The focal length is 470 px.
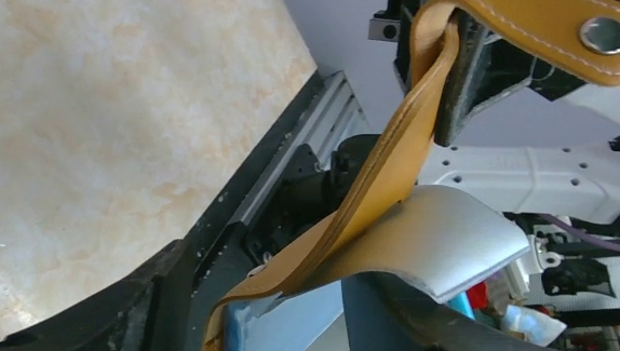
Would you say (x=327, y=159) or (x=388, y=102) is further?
(x=388, y=102)

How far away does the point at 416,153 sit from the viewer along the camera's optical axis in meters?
0.137

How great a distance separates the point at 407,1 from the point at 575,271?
4.896m

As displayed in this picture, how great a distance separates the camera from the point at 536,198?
0.449 meters

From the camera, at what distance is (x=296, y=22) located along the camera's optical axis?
2.379 feet

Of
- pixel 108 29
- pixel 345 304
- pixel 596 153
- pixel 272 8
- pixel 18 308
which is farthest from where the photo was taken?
pixel 272 8

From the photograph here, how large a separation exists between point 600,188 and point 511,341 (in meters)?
0.426

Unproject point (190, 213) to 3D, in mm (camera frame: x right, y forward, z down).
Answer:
(-111, 422, 35)

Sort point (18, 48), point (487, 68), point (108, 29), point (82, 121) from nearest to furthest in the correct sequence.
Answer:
point (487, 68) → point (18, 48) → point (82, 121) → point (108, 29)

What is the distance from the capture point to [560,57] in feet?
0.356

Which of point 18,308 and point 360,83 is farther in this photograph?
point 360,83

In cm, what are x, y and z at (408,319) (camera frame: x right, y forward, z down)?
(1.8, 8.8, 2.7)

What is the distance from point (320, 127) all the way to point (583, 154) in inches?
12.81

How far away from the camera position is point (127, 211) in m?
0.364

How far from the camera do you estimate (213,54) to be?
0.509 m

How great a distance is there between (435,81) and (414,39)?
1.2 cm

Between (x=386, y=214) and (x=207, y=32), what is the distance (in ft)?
1.401

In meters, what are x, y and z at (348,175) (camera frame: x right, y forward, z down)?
(0.036, 0.459, 0.001)

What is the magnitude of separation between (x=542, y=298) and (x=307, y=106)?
4.422 meters

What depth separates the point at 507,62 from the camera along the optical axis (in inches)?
7.27

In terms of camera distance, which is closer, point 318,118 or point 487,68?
point 487,68

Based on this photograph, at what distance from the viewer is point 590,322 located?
438.1 cm

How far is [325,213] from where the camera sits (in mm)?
499
